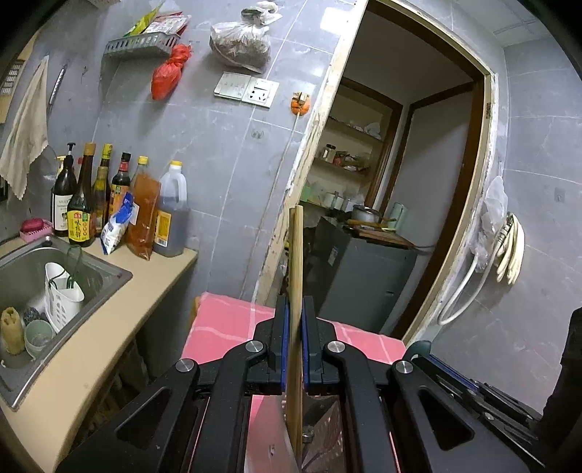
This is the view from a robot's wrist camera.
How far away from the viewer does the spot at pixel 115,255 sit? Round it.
The spot at pixel 115,255 sits about 43 centimeters away.
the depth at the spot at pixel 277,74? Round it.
It's roughly 49 centimeters from the lens.
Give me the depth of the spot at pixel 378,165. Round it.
Close to 177 centimeters.
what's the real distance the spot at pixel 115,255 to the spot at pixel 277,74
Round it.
It comes to 65 centimeters.
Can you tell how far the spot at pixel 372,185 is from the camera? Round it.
182 centimeters or so.
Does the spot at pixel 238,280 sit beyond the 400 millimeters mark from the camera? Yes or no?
Yes
